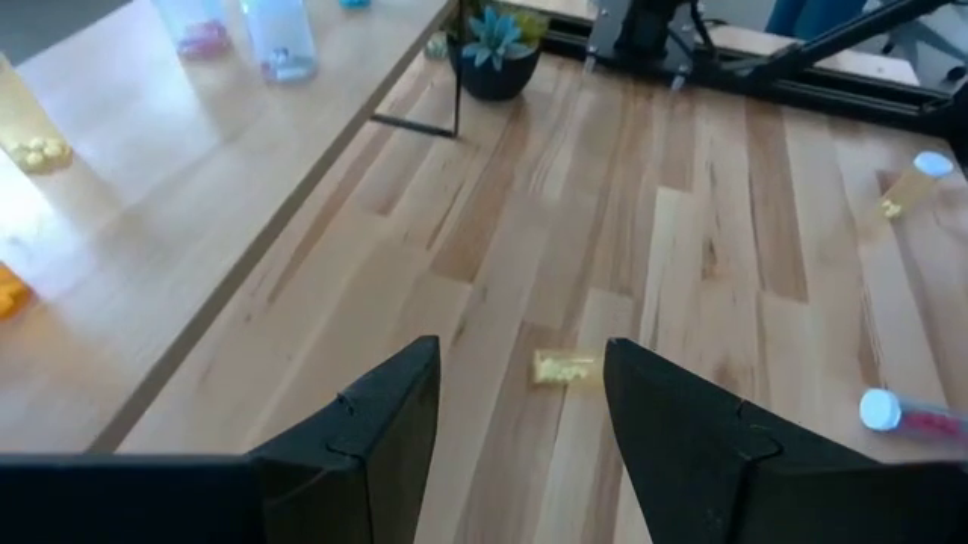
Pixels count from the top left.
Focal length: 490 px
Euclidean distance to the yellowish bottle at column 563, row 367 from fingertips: 9.8 in
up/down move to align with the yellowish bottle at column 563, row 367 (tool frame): down 4.9 in
